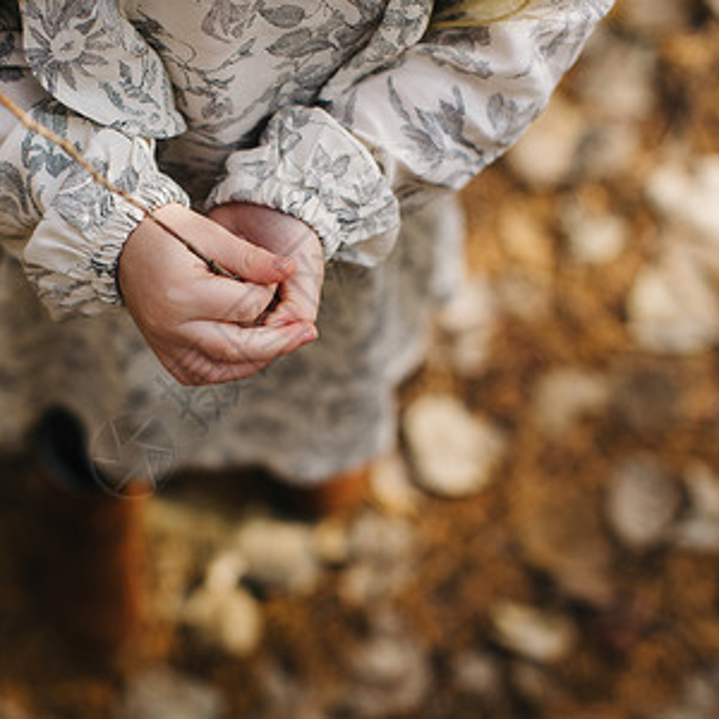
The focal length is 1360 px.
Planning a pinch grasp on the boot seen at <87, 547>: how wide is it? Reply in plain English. Width-wise, the boot seen at <87, 547> comes in at 6.7 centimetres.
